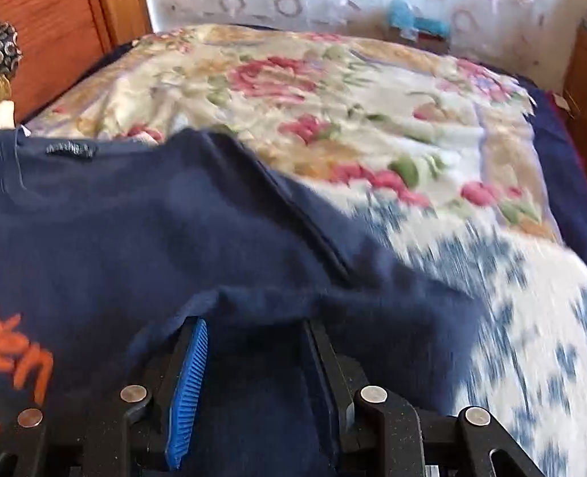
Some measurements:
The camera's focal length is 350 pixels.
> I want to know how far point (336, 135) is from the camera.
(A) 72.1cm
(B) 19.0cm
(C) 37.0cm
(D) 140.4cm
(A)
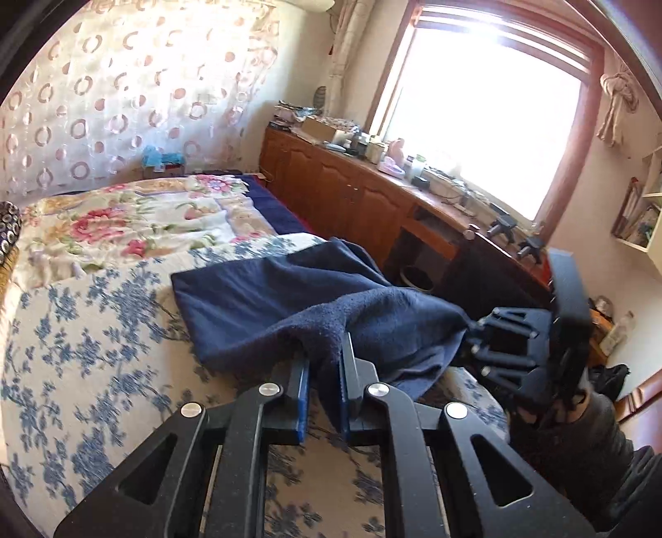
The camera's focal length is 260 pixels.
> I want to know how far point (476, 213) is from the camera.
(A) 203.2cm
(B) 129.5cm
(B)
